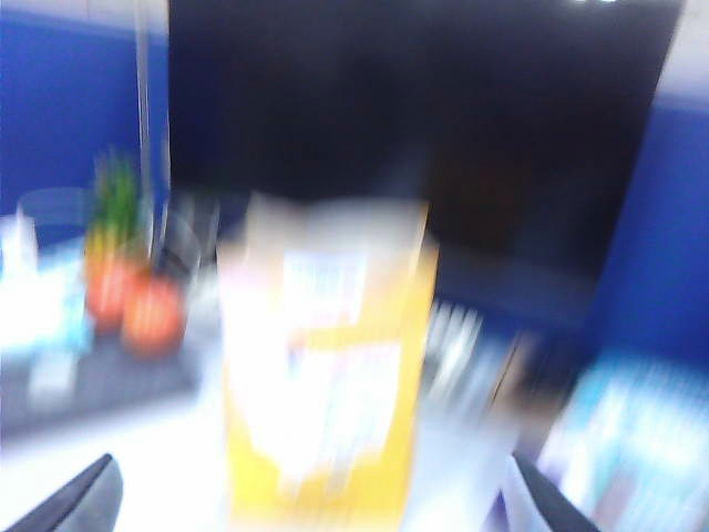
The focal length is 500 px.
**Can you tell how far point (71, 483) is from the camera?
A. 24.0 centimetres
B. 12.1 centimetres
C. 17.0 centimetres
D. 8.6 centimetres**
D.

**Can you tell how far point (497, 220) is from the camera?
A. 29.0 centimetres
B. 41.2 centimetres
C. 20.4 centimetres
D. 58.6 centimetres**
D.

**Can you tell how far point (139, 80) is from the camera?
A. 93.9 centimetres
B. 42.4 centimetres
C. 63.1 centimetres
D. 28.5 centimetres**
A.

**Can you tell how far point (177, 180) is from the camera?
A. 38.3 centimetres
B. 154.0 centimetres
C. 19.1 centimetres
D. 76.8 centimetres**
D.

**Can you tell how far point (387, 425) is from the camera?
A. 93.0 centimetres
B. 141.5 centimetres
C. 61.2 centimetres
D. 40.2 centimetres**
D.

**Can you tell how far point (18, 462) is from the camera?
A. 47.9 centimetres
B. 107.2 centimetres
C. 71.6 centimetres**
A.

